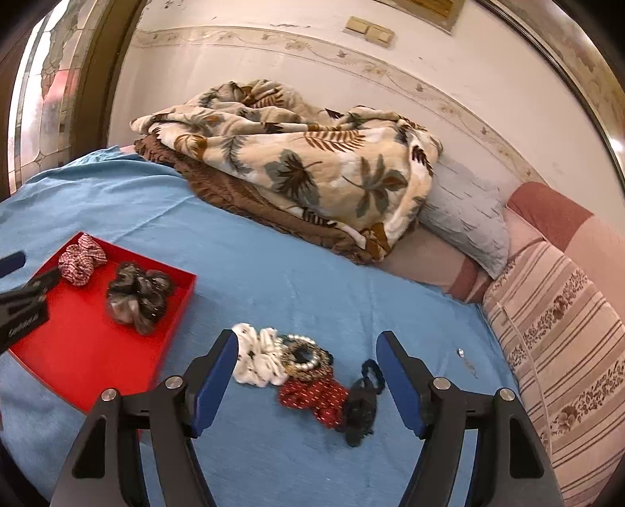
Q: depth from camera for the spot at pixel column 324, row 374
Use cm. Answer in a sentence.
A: The depth of the spot at pixel column 324, row 374 is 26.7cm.
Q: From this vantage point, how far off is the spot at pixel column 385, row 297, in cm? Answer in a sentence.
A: The distance between the lens and the spot at pixel column 385, row 297 is 51.6cm.
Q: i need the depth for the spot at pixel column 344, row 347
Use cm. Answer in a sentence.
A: Seen from the camera, the spot at pixel column 344, row 347 lies at a depth of 35.6cm.
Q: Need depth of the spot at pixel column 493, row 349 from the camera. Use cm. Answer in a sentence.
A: From where the picture was taken, the spot at pixel column 493, row 349 is about 49.0cm away.
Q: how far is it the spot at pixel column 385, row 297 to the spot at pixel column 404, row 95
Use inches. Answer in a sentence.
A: The spot at pixel column 385, row 297 and the spot at pixel column 404, row 95 are 27.3in apart.
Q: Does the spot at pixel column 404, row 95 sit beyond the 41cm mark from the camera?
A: Yes
